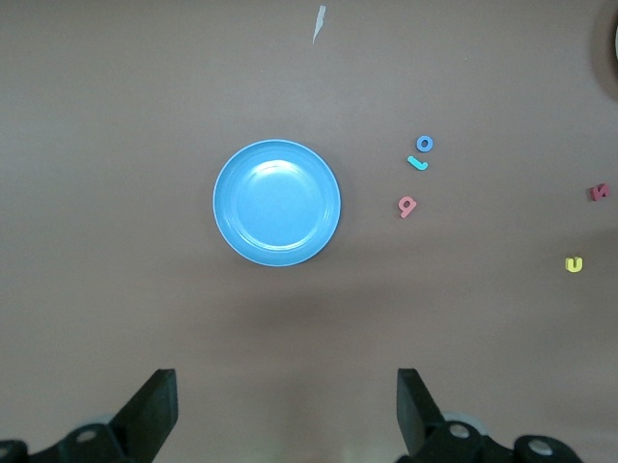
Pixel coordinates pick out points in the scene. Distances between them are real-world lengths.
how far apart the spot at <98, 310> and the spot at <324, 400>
0.423 m
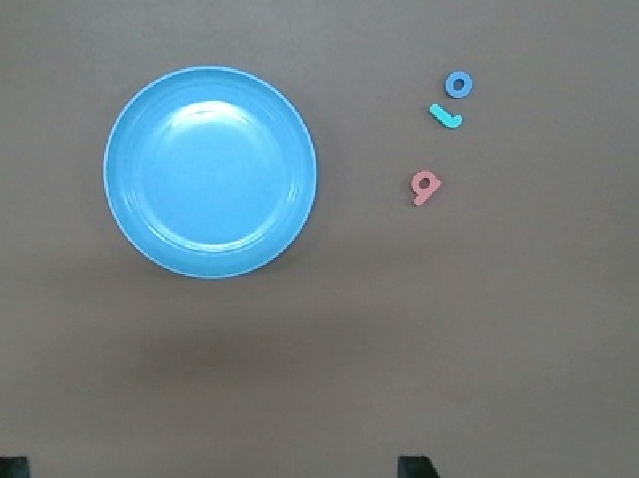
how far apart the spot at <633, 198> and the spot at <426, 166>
0.213 m
